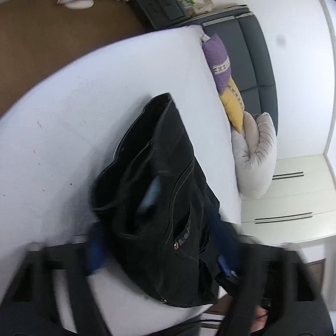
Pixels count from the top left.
farther from lens, the yellow cushion at (234, 108) or the purple cushion at (217, 62) - The yellow cushion
distance from camera to pixel (267, 120) - 1.49m
the grey sofa at (256, 57) camera distance - 1.24m
